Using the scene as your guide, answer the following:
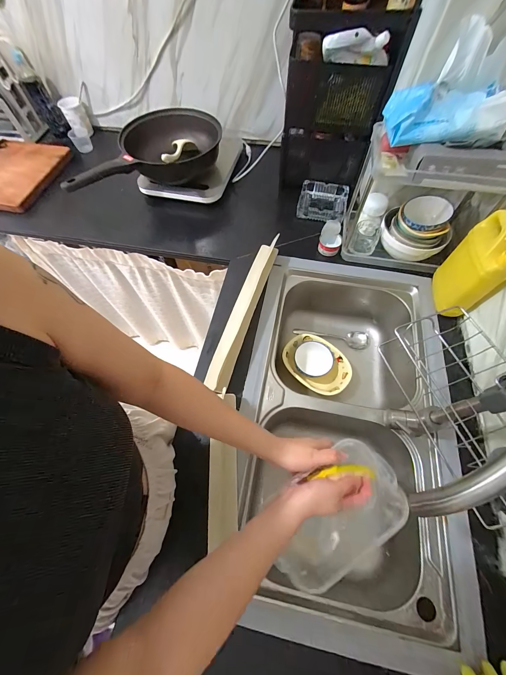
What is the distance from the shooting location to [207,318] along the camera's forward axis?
1.15 m

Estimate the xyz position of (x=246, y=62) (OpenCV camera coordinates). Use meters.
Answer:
(-0.020, -0.836, 0.814)

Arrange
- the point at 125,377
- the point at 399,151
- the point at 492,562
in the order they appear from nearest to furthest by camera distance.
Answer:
the point at 125,377 < the point at 492,562 < the point at 399,151

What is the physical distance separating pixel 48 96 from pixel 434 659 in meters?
1.76

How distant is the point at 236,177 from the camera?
91.2 centimetres

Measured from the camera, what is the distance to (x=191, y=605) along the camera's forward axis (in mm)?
264

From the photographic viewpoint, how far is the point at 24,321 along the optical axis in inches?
7.42

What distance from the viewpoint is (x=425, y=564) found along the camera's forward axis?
1.451 feet

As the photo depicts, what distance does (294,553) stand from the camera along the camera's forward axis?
1.242ft

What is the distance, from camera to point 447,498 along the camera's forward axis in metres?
0.25

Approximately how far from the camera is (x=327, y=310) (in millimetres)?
841

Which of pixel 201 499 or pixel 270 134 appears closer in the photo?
pixel 201 499

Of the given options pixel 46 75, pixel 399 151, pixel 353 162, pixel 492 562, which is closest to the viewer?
pixel 492 562

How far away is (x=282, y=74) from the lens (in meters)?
0.79

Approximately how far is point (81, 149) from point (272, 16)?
2.518 feet

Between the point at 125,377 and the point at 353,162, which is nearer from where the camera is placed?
the point at 125,377

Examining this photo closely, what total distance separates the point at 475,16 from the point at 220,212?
2.342ft

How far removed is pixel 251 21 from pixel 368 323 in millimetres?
873

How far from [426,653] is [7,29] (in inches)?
71.06

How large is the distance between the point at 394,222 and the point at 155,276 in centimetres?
77.9

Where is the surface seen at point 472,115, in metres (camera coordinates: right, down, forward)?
(0.410, -0.413, 0.494)

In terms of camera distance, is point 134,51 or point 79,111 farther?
point 79,111

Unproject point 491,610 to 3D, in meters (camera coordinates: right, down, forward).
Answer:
(0.374, 0.429, 0.398)
